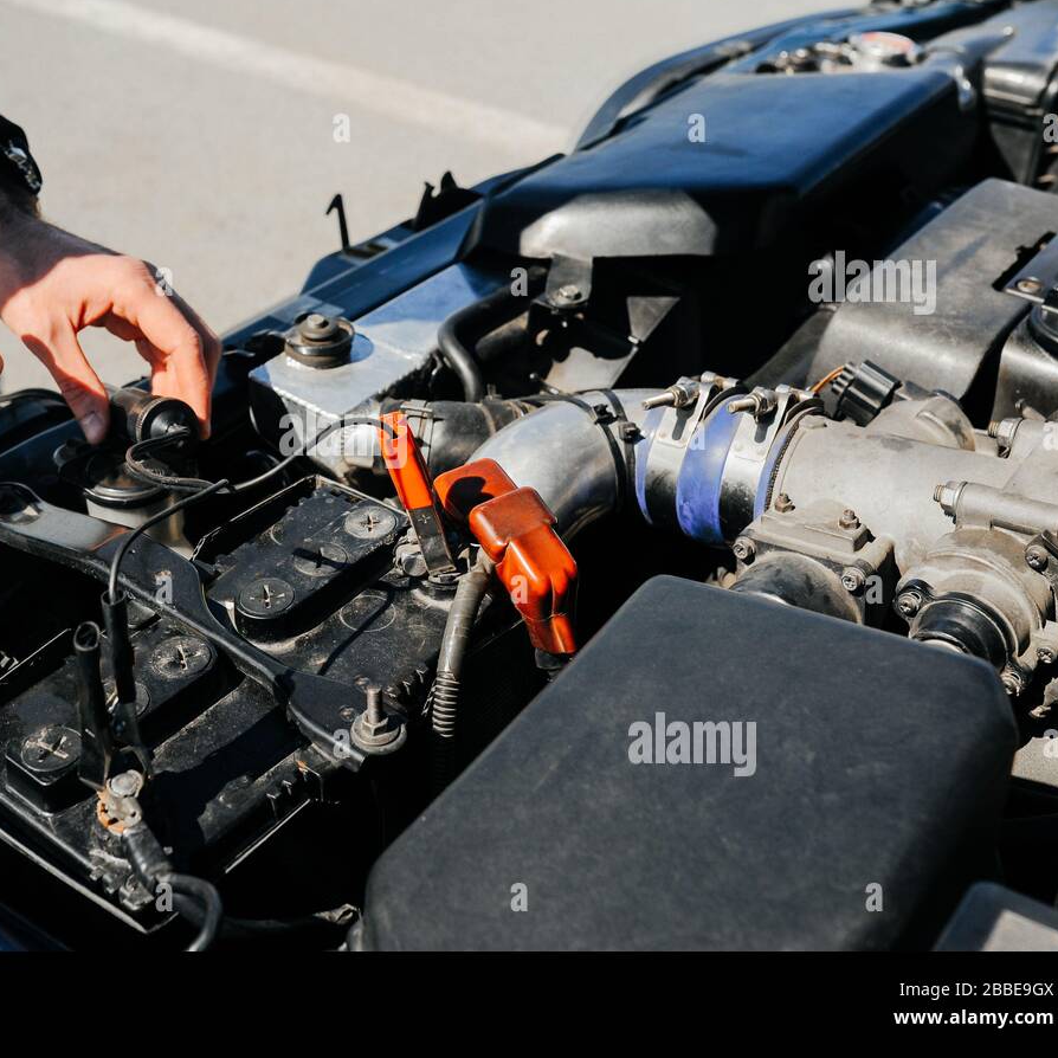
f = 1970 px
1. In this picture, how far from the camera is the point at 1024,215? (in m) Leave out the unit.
1.352
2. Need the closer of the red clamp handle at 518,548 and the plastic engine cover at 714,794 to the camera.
plastic engine cover
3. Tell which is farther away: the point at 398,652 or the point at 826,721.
point at 398,652
